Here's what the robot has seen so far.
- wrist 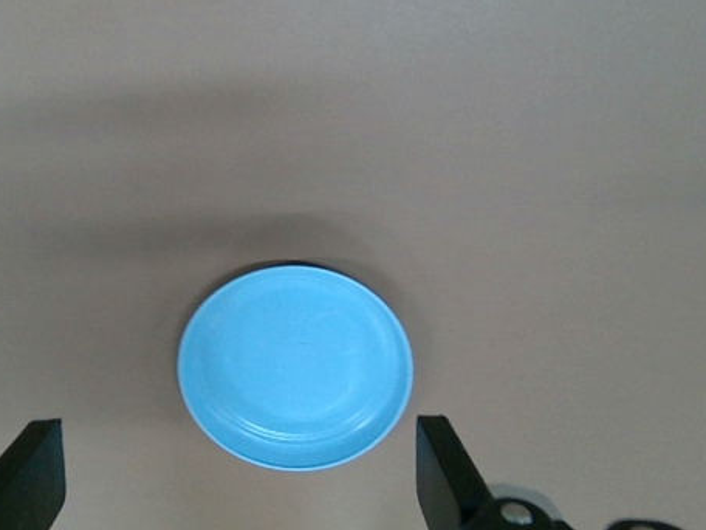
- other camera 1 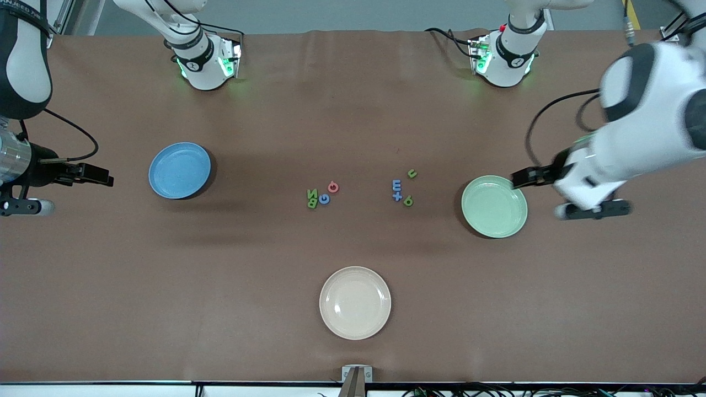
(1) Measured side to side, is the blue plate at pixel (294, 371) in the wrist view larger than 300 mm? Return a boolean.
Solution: False
